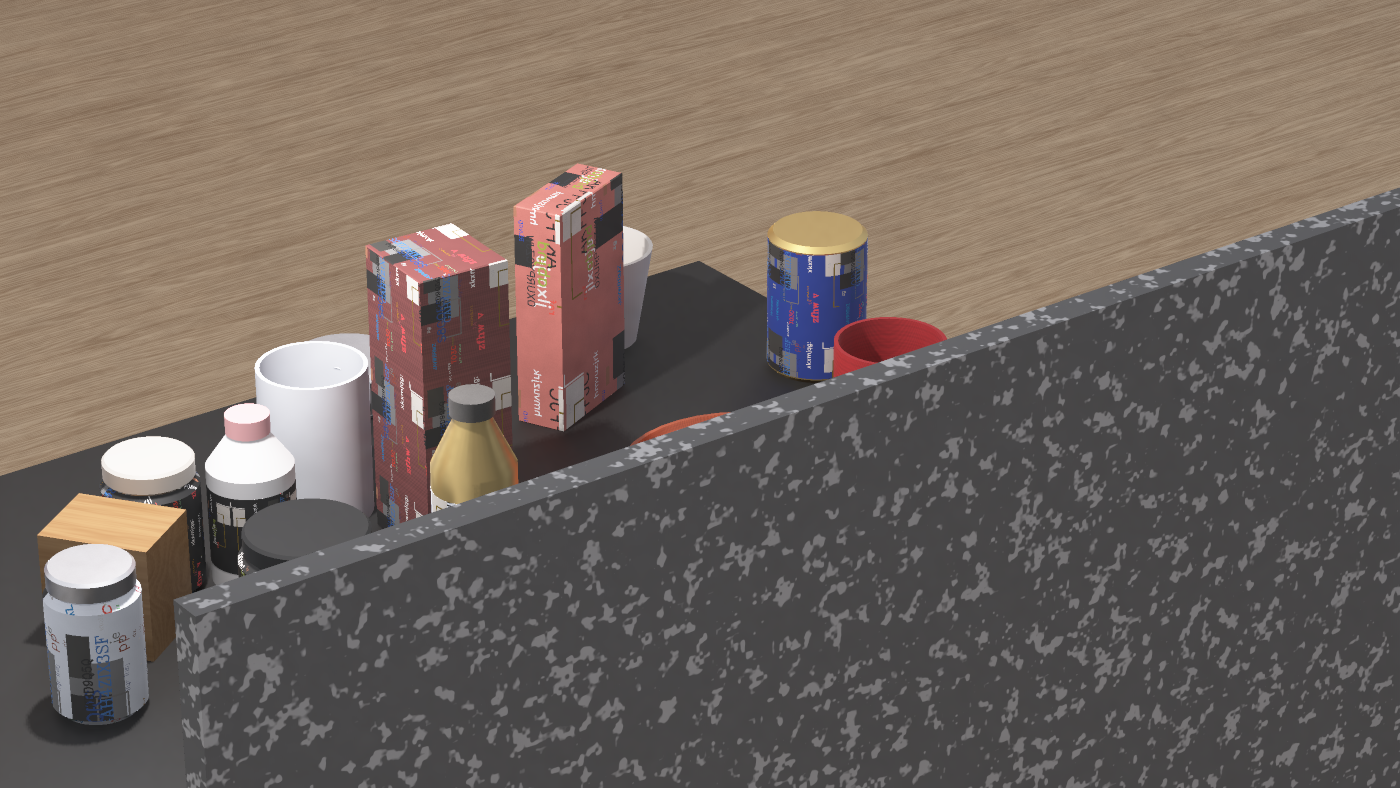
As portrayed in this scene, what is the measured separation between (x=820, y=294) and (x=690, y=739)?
874 mm

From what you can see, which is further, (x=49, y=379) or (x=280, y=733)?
(x=49, y=379)

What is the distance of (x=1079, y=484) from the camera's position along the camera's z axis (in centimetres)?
209.9

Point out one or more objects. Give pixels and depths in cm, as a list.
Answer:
- mug (321, 418): 260.5 cm
- can (813, 290): 281.7 cm

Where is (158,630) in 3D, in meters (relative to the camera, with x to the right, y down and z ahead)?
(-0.349, 0.153, 2.487)

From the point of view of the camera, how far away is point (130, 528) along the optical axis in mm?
2480

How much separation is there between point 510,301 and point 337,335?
175.6cm

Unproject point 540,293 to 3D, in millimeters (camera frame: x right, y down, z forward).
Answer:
(-114, -72, 2742)

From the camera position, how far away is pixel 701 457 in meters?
1.92

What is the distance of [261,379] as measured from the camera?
8.561 feet

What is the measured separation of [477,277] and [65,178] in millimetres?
2511

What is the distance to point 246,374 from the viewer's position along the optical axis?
4423 mm

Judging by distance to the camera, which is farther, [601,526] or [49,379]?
[49,379]

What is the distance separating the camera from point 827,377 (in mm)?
2848

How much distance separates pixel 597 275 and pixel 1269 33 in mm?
2801

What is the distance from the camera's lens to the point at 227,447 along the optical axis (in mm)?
2537

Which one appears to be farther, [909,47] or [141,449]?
[909,47]

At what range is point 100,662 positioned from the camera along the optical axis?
2.39 m
